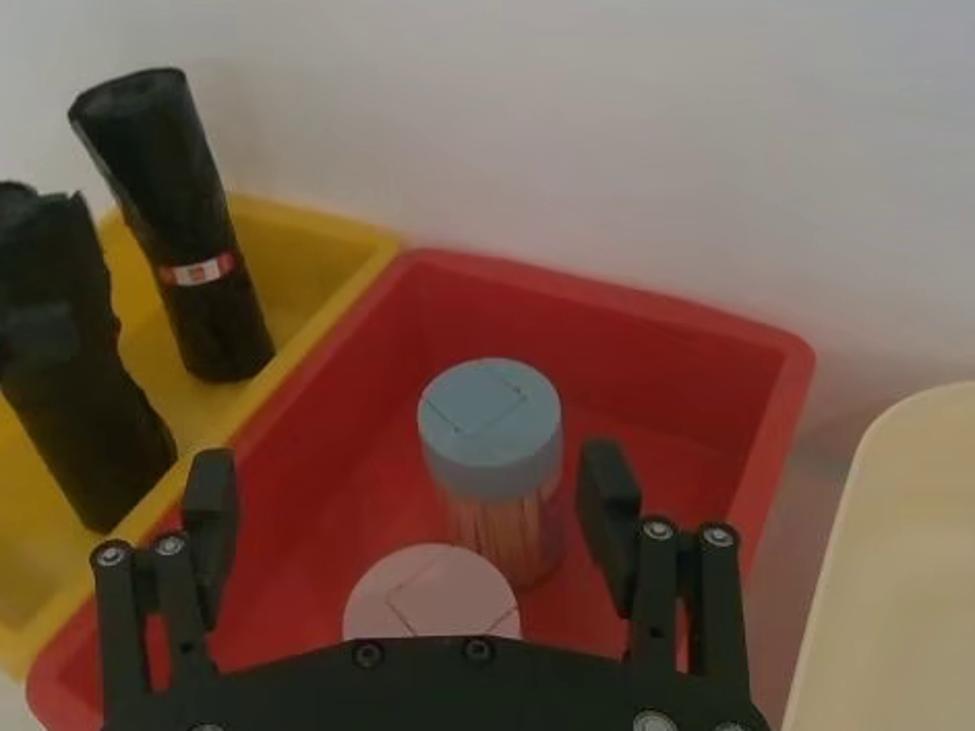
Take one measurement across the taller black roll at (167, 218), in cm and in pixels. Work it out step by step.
Real span ≈ 15.7 cm
Edges: (121, 77), (221, 380)
Span in the image = √((221 - 121)² + (380 - 77)²) = 319 px
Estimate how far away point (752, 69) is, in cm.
26.2
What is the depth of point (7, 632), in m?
0.26
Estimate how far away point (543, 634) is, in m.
0.30
